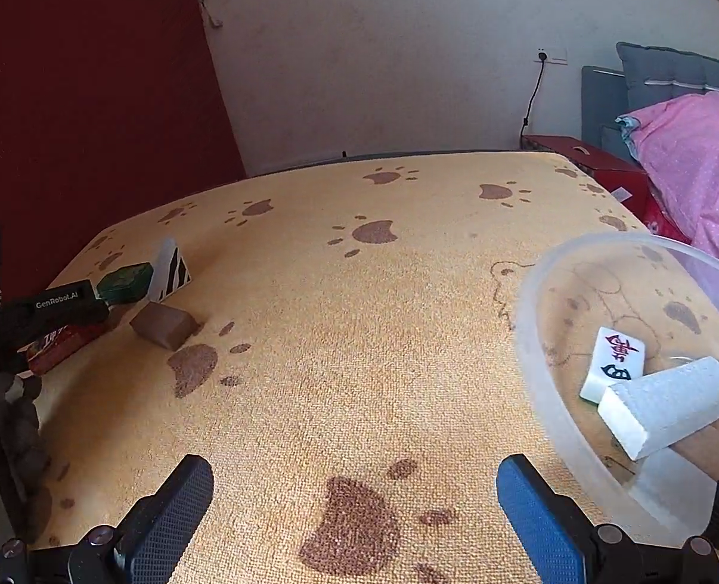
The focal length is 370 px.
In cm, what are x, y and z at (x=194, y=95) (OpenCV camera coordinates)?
(-57.4, -72.7, 108.7)

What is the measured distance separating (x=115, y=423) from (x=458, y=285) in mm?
239

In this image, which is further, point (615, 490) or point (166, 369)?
point (166, 369)

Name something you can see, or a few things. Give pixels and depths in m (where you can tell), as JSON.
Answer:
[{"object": "small brown block", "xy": [163, 324], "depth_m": 0.234}, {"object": "clear round plastic bowl", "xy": [545, 303]}, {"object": "white mahjong tile", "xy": [614, 362], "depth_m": 0.142}, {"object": "white foam block", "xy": [668, 404], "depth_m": 0.103}]

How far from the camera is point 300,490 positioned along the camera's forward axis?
139mm

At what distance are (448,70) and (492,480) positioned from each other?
156.4 cm

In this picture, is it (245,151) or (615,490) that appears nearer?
(615,490)

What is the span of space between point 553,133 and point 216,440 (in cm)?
173.6

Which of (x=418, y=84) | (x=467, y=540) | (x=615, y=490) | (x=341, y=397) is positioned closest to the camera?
(x=615, y=490)

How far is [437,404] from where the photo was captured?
0.165 meters

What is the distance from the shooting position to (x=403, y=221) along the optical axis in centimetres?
31.6

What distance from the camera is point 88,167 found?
1.885 feet

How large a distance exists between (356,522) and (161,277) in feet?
0.835

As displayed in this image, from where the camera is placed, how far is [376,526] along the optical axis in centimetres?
12.2

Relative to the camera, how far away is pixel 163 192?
2.848ft

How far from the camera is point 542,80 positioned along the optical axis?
4.142 ft

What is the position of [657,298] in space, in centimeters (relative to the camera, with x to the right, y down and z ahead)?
(20.9, -0.6, 19.8)

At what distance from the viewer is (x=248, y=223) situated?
14.68 inches
